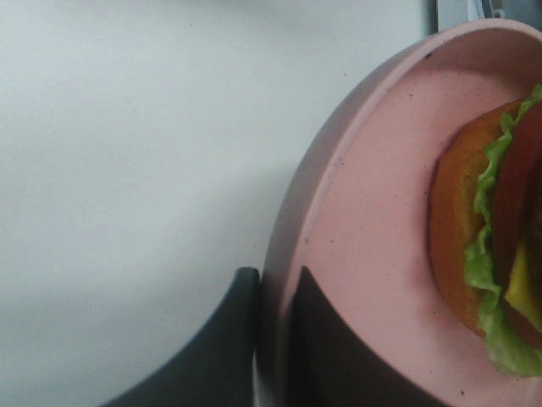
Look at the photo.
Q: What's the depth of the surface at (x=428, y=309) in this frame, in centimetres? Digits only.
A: 16.0
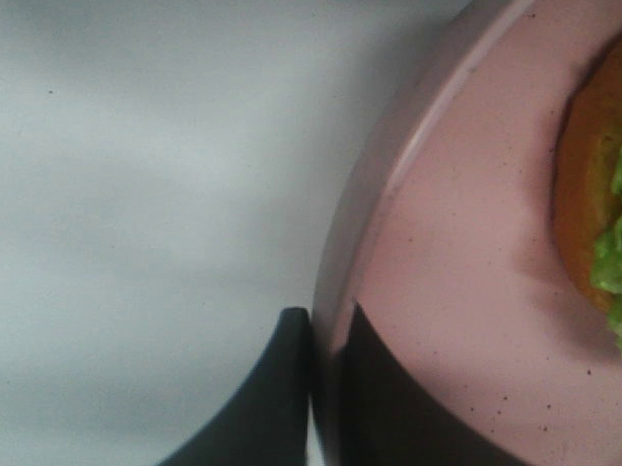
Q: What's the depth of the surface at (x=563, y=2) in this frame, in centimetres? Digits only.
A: 11.6
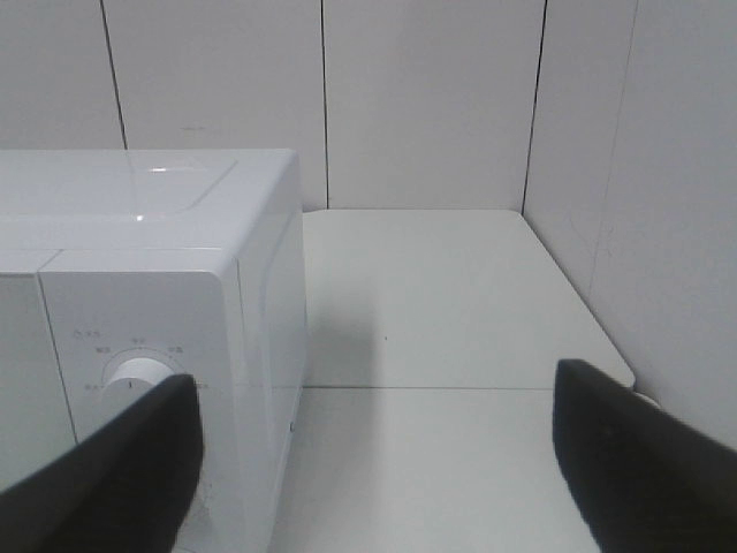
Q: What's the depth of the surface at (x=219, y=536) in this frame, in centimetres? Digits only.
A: 35.7
